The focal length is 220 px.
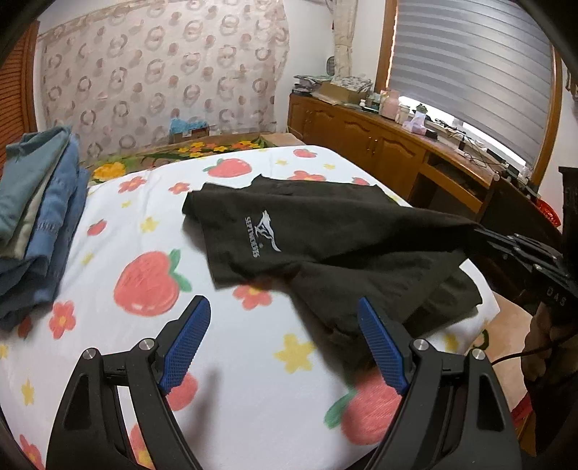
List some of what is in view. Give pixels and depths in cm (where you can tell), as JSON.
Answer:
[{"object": "pants", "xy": [324, 231]}, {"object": "jeans", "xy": [36, 223]}, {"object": "strawberry sheet", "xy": [144, 217], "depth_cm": 26.3}]

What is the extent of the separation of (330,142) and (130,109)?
5.815 feet

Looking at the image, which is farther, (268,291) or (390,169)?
(390,169)

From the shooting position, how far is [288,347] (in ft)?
0.545

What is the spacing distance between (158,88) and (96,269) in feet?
6.405

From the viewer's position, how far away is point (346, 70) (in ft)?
5.255

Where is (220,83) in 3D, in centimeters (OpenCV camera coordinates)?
(-56.3, -142.6, 156.7)

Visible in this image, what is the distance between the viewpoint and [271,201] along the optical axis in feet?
0.748

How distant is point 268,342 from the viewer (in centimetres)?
16.8

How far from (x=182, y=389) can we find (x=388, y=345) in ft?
0.478

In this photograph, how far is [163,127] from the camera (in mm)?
1590

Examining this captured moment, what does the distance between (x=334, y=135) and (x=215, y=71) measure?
3.964 feet

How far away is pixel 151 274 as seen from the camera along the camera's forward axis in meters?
0.200

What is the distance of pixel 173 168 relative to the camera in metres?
0.367

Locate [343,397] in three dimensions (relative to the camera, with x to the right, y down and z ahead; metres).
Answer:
(0.045, 0.116, 0.136)

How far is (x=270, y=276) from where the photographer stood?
0.217 meters

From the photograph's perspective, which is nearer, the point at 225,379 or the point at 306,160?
the point at 225,379

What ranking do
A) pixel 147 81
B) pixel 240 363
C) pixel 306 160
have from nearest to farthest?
pixel 240 363 → pixel 306 160 → pixel 147 81
